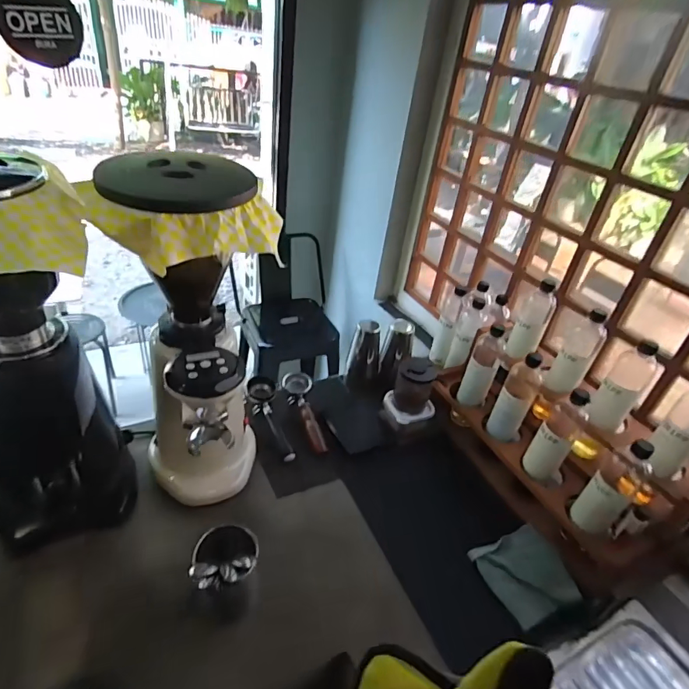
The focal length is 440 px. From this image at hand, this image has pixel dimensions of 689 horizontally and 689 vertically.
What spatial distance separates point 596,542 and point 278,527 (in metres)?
0.58

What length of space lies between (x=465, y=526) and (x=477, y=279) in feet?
2.14

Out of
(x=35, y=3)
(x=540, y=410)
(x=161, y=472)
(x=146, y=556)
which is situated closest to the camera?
(x=146, y=556)

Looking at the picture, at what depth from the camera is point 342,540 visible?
84.8cm

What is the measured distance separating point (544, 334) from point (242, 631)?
0.88 meters

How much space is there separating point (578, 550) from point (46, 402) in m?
0.95

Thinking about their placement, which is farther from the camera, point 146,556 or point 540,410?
point 540,410

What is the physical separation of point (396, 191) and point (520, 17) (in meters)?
0.54

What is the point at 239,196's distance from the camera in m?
0.60

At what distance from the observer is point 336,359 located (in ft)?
5.38

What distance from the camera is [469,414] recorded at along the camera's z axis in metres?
1.04

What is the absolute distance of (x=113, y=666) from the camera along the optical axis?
0.64 m

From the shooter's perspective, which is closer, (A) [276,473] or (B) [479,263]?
(A) [276,473]

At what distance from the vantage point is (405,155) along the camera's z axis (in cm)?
137.5

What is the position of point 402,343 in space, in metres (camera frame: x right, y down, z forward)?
(0.155, -0.002, 1.183)

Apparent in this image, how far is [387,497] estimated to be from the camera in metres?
0.90

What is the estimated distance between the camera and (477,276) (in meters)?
1.25

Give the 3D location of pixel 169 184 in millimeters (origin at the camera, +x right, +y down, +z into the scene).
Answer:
(-228, -209, 580)

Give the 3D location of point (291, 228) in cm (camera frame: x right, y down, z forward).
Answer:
(-21.0, -46.3, 176.9)

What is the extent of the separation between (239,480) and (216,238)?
532mm

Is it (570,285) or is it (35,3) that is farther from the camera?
(35,3)

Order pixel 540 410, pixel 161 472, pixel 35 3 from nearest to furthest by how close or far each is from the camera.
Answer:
pixel 161 472, pixel 540 410, pixel 35 3

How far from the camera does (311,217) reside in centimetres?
176.1
